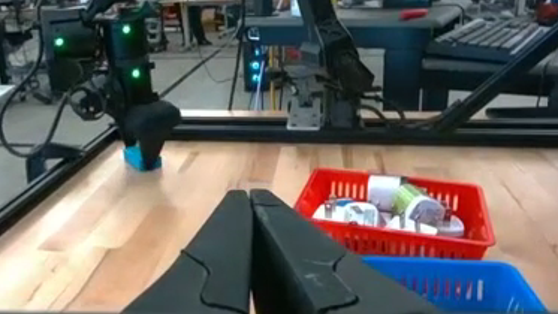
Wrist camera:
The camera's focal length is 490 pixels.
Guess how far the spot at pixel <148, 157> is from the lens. ~63.7 centimetres
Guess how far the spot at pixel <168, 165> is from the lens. ~66.6 centimetres
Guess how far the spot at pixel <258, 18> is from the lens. ~116.9 centimetres
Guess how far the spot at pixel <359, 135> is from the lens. ~74.3 centimetres
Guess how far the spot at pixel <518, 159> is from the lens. ~69.1 centimetres
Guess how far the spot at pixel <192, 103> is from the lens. ~347.0 centimetres
